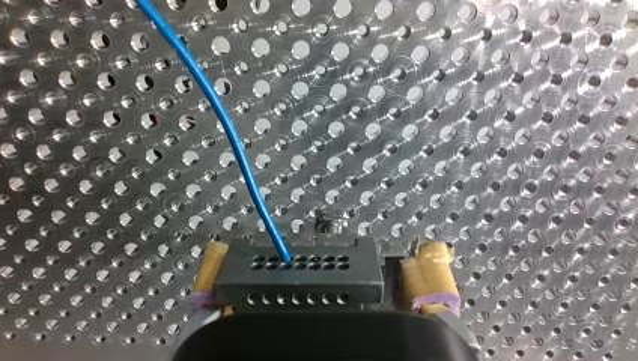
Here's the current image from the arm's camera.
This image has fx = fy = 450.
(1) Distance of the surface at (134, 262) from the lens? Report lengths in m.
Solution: I'd say 0.277 metres.
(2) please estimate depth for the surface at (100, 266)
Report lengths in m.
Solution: Roughly 0.279 metres.
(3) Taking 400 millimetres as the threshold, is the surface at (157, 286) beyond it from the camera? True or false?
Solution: false
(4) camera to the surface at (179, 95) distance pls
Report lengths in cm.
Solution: 23.6 centimetres or so.
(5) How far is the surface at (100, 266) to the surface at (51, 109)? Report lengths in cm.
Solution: Somewhere around 9.8 centimetres.
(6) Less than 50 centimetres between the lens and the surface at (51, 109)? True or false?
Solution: true
